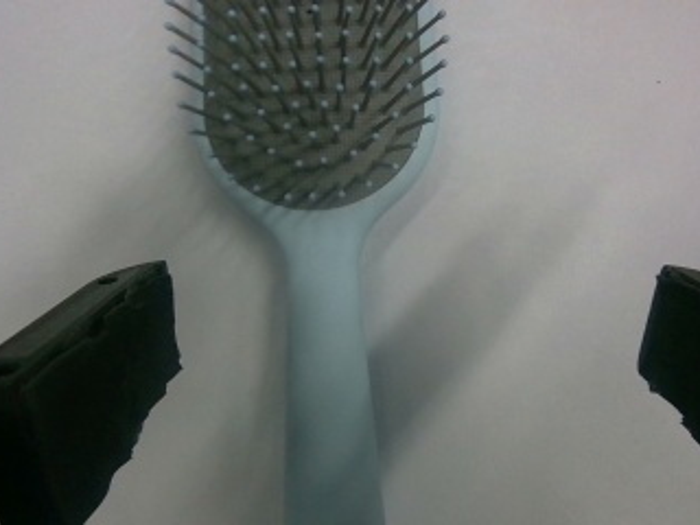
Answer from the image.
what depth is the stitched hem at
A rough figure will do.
no stitched hem in view
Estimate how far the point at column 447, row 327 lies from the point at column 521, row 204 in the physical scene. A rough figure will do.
5 cm
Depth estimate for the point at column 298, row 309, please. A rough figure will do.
13 cm
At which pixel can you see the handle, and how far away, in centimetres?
column 329, row 370, 13 cm
